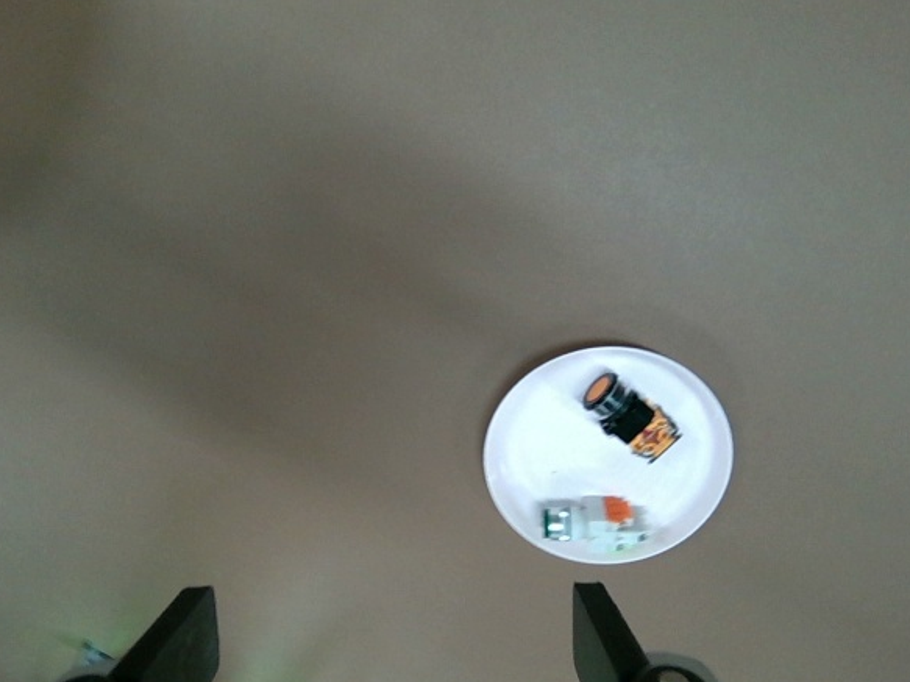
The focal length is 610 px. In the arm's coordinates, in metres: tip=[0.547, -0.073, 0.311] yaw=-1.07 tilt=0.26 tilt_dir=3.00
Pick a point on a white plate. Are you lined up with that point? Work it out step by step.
White plate: pixel (547, 451)
Where the gripper would land: (480, 323)
Offset right in the image ≈ 0.055 m
Offset up in the image ≈ -0.103 m
Image right, in the arm's axes = (cos(yaw), sin(yaw)) = (cos(-1.07), sin(-1.07)) = (0.480, -0.877)
Image up, in the arm's axes = (-sin(yaw), cos(yaw)) = (0.877, 0.480)
Move = offset right × image right + offset up × image up = 0.055 × (0.480, -0.877) + (-0.103) × (0.877, 0.480) = (-0.064, -0.098) m
Target = tip + move = (0.547, -0.073) + (-0.064, -0.098) = (0.483, -0.171) m
Distance to move = √((-0.064)² + (-0.098)²) = 0.117 m
Lined up (within 0.02 m)? 0.117 ≥ 0.02, so no
